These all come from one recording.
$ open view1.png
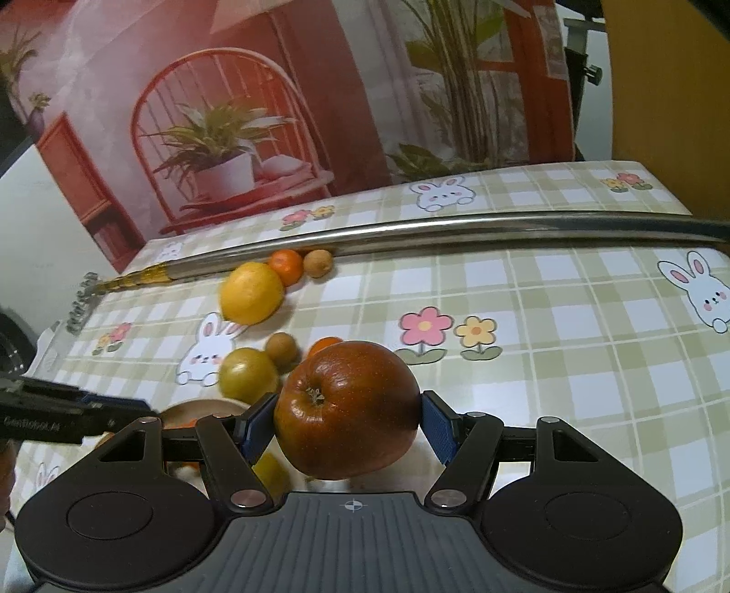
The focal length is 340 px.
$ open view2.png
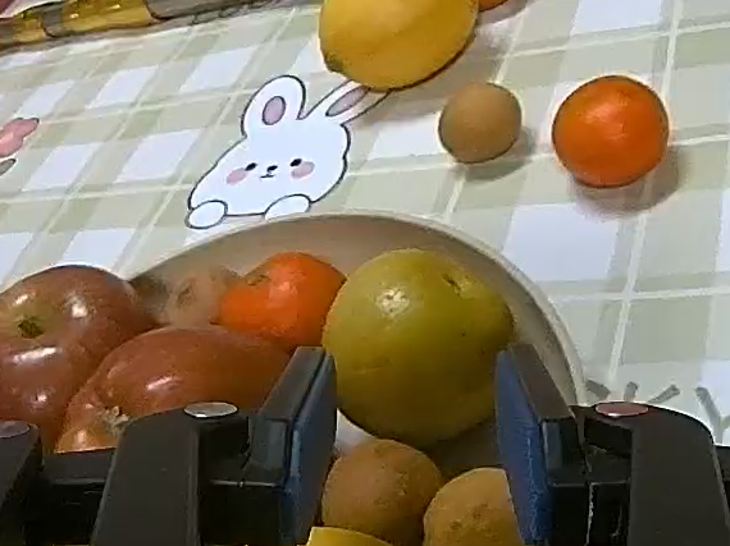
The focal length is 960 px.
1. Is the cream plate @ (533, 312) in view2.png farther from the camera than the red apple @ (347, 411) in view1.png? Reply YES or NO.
YES
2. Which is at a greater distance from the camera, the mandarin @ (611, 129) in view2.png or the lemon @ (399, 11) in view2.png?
the lemon
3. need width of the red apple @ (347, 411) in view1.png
2.3 inches
